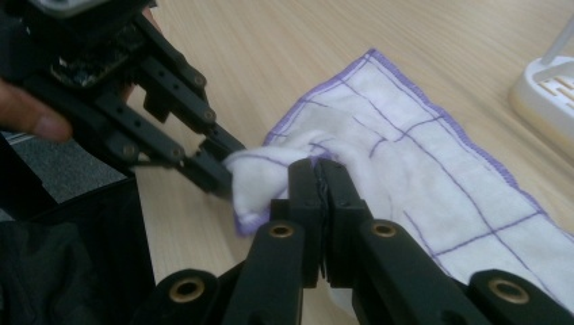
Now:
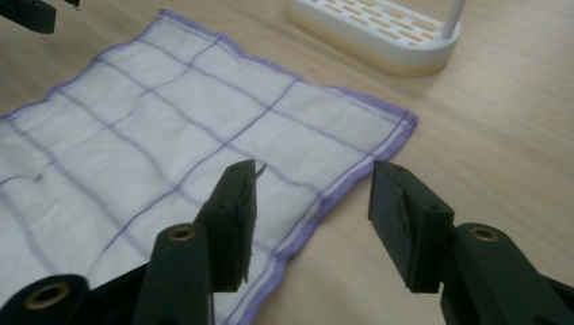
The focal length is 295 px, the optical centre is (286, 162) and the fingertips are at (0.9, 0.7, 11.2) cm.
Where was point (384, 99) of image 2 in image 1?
out of view
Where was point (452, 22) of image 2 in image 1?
out of view
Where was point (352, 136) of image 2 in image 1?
out of view
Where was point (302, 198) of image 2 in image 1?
out of view
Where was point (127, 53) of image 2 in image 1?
[335, 95]
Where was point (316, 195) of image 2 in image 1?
out of view
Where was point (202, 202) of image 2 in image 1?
out of view
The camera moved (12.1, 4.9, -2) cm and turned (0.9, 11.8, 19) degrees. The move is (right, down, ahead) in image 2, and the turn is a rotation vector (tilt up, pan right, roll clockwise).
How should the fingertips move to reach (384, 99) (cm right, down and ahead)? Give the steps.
Same point in image 1: out of view, so can't triangulate
Depth ≈ 22.3 cm
Right of the camera = (x − centre x) × depth / focal length = (384 − 286) × 22.3 / 295 = 7.4 cm
Down from the camera = (y − centre y) × depth / focal length = (99 − 162) × 22.3 / 295 = -4.8 cm
Offset = (right, down, depth) − fingertips = (7.4, -4.8, 22.3) − (0.9, 0.7, 11.2) = (6.5, -5.5, 11.1) cm
Would the fingertips close on that exact spot? no
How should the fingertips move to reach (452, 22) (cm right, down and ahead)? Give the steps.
Same point in image 1: out of view, so can't triangulate
Depth ≈ 20.6 cm
Right of the camera ≈ 11.7 cm
Down from the camera ≈ -9.9 cm
Offset = (right, down, depth) − fingertips = (11.7, -9.9, 20.6) − (0.9, 0.7, 11.2) = (10.8, -10.6, 9.4) cm
Would the fingertips close on that exact spot? no
